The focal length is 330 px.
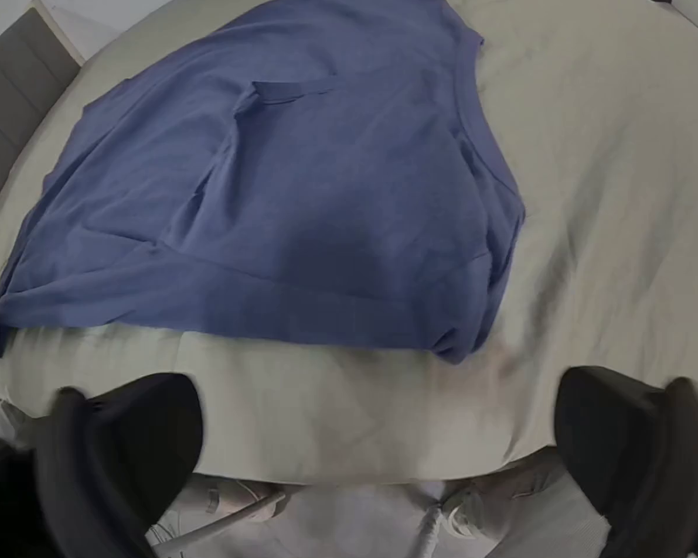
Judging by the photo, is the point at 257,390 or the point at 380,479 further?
the point at 257,390

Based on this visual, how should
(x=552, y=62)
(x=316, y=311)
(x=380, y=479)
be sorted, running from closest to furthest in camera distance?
1. (x=380, y=479)
2. (x=316, y=311)
3. (x=552, y=62)

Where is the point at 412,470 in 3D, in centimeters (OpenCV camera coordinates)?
(2.8, 9.3, 14.3)

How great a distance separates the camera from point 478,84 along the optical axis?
0.212 meters

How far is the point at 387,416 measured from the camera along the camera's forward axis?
155mm

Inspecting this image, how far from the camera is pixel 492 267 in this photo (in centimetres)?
16.1

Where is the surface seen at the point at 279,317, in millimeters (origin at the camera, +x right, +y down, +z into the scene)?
(-39, 22, 184)

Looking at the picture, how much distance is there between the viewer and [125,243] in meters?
0.244

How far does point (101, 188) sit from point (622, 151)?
479mm

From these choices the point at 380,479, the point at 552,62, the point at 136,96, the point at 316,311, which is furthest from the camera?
the point at 136,96

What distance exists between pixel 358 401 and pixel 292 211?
0.387ft

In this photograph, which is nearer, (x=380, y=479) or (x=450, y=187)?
(x=380, y=479)

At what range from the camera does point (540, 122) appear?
184 millimetres

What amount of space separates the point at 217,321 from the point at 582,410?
0.613 feet

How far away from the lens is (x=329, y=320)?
0.571 feet

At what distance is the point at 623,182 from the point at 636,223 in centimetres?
3.0

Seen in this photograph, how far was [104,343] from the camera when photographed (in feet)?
0.743

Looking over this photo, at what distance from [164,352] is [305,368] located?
0.348ft

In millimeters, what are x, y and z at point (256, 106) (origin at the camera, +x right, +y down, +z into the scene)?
(-81, -142, 250)

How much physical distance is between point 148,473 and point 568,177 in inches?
9.13

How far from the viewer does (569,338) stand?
13.8 cm

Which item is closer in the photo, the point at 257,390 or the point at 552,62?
the point at 257,390

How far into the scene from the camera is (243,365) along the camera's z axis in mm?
186
